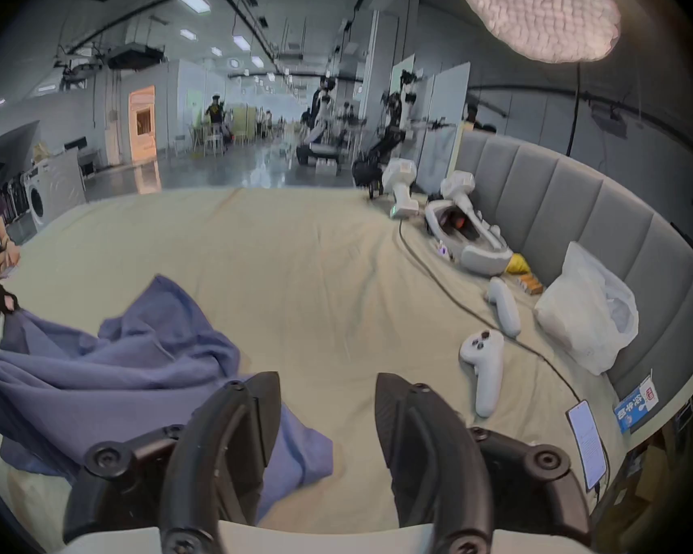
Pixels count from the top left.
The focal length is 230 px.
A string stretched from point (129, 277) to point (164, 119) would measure 708 cm.
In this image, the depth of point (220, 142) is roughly 414 cm.
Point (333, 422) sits 21 cm from the camera.
